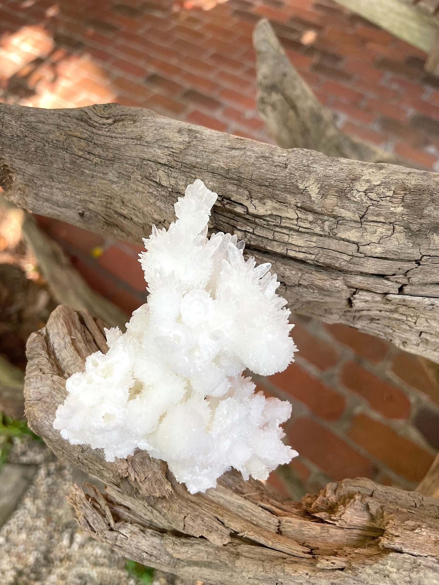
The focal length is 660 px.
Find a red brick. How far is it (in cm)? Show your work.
Position in the image: (327, 450)
Opposite edges: (290, 428), (372, 476)
Apparent size = √((372 − 290)² + (476 − 428)²) = 95 px
Physical size ≈ 18.5 cm
Distance from the camera = focal length × physical size / apparent size = 660 × 18.5 / 95 = 128.5 cm
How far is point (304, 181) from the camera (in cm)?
83.3
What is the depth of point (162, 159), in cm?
87.9
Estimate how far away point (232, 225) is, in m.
0.857
